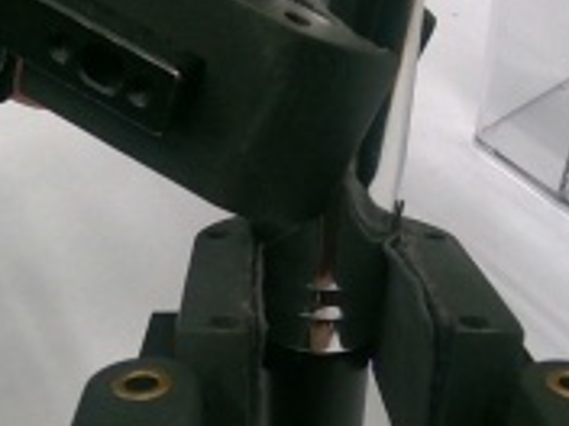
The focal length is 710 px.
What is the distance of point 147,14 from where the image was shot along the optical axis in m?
0.070

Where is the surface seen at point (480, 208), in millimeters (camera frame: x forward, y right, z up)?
(241, 66, 1)

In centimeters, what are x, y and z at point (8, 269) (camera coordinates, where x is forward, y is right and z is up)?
(23.8, -9.5, -2.0)

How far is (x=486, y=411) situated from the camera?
71 millimetres

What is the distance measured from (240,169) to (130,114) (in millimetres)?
14

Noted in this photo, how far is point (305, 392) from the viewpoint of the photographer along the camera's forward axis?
8.4 cm

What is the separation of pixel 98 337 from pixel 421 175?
0.125 m

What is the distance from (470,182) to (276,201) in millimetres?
188

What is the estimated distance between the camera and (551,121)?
0.736 feet

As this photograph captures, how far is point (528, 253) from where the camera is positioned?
22.6cm

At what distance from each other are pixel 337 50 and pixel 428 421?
0.127 feet

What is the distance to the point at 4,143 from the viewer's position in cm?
28.3

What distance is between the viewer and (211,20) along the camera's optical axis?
6.4 cm

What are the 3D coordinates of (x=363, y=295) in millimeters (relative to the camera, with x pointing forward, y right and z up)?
(84, 9, -10)

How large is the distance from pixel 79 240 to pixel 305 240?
181mm

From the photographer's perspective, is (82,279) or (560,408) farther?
(82,279)

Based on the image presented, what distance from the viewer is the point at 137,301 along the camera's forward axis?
225 mm

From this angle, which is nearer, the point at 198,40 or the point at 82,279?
the point at 198,40

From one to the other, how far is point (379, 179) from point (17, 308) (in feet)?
0.584

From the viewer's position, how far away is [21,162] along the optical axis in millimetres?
275

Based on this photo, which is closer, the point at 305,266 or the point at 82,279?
the point at 305,266
